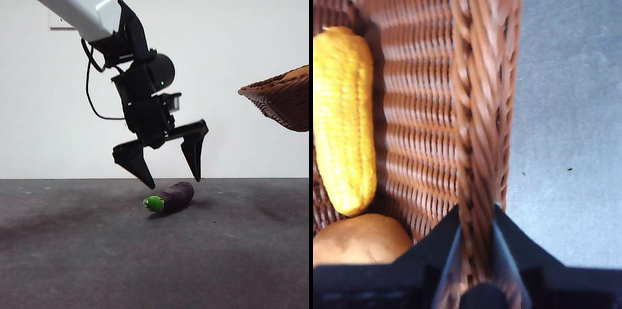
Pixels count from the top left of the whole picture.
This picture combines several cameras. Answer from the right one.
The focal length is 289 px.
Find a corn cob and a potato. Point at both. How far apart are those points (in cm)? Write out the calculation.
Corn cob: at (341, 115), depth ≈ 19.4 cm
Potato: at (359, 240), depth ≈ 19.2 cm
Offset across the image ≈ 8.3 cm
Depth offset = 19.4 − 19.2 = 0.2 cm
Total distance = √(offset across the image² + depth offset²) = √(8.3² + 0.2²) = 8.3 cm
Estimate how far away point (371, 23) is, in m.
0.212
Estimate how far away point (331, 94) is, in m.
0.189
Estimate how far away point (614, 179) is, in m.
0.313
